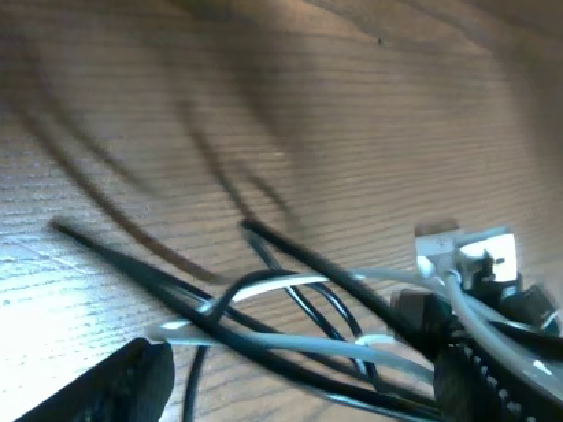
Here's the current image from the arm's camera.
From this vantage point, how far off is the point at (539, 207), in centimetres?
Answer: Approximately 34.3 cm.
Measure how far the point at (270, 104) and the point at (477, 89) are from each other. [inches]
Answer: Best guess: 6.0 in.
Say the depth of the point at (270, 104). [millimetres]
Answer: The camera is 190 mm from the point at (270, 104).
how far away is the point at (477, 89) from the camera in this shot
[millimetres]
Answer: Maybe 270 mm.
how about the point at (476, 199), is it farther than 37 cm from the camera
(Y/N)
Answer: N
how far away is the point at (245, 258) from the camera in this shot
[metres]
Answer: Roughly 0.198 m.
